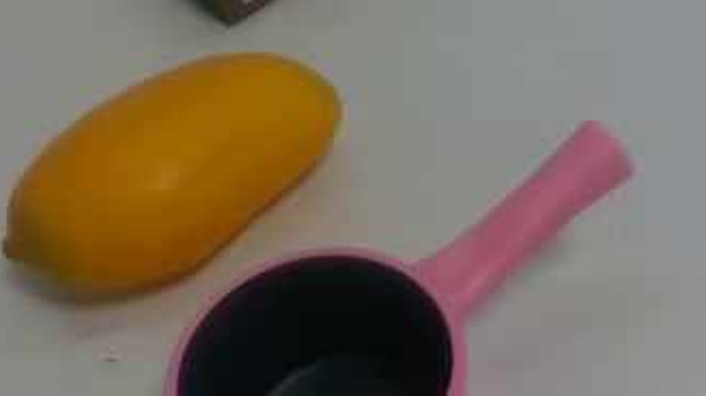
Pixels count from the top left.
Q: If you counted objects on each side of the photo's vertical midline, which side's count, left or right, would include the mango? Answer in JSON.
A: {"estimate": "left"}
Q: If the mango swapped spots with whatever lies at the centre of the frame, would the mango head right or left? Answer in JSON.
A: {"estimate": "right"}
